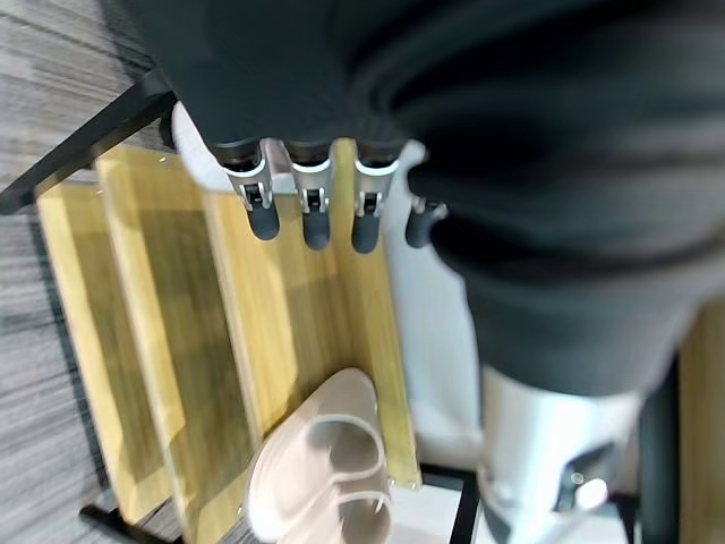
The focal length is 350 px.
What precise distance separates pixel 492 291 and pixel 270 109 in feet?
0.211

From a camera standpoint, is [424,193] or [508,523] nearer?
[424,193]

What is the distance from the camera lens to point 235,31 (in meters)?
0.061

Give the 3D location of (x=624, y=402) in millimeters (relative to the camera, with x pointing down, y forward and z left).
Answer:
(25, 80, -57)

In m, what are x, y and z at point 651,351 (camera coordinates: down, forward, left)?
(0.012, 0.071, -0.056)

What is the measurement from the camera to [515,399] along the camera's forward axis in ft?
0.284

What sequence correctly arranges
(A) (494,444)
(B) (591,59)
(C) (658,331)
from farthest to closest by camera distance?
(A) (494,444) → (C) (658,331) → (B) (591,59)

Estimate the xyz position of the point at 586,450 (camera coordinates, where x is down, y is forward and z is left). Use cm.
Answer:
(4.1, 9.1, -5.5)

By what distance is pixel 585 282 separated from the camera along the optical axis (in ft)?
0.199

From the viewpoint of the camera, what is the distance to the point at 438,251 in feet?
0.260

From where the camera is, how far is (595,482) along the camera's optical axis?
0.326ft

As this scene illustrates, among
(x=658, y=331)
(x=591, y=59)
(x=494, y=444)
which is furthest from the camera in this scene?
(x=494, y=444)

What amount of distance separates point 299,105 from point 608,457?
119mm

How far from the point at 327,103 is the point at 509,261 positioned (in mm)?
52

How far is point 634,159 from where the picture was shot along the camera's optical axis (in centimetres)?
5.1

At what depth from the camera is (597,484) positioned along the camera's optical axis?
0.100m

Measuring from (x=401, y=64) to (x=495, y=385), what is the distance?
0.074 meters

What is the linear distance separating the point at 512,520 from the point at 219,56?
0.148m

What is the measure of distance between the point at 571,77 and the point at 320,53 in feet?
0.138

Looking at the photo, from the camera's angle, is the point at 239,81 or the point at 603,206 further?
the point at 239,81

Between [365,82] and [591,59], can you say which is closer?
[591,59]

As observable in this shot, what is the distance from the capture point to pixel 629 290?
0.198 feet

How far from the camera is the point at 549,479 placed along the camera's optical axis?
98 millimetres
